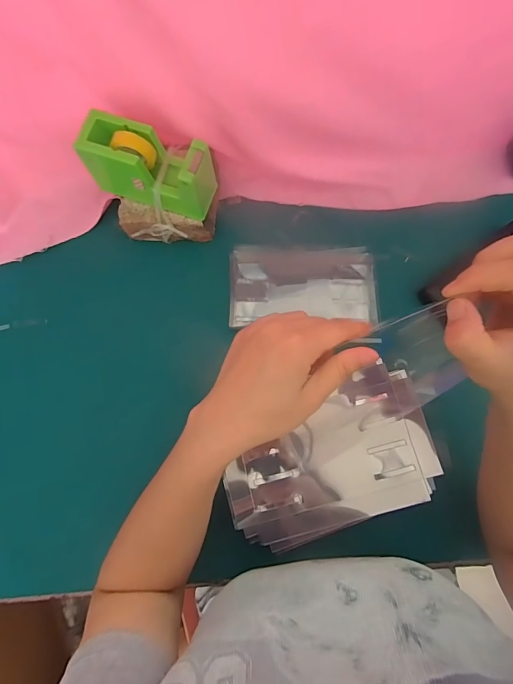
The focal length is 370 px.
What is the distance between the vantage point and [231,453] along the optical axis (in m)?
0.24

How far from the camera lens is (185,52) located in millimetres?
325

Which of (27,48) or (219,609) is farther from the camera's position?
(27,48)

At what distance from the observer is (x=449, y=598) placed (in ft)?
0.88

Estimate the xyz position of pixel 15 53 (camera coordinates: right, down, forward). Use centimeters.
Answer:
(-23.2, -27.8, 34.3)

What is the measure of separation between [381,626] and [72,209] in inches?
20.36

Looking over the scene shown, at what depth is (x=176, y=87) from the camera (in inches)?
14.13

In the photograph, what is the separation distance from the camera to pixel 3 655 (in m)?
0.77

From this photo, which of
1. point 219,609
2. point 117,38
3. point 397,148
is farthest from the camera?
point 397,148

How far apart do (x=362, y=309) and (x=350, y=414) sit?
0.418 feet

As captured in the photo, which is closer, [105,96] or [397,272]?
[105,96]

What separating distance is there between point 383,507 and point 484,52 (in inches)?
19.30

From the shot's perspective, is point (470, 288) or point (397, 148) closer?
point (470, 288)

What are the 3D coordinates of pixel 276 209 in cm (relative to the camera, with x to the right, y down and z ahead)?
(2.6, -17.5, 48.1)

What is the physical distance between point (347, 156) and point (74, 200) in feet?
1.12

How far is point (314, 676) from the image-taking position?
0.23m

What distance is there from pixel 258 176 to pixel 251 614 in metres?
0.46

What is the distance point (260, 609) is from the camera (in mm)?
262

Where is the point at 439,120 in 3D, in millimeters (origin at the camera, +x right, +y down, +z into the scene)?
(215, -260, 427)

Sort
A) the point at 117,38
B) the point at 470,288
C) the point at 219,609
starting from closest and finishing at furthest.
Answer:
the point at 470,288, the point at 219,609, the point at 117,38

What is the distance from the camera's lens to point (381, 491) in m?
0.39

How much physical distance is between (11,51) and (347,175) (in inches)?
14.81

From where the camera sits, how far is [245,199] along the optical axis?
476 millimetres
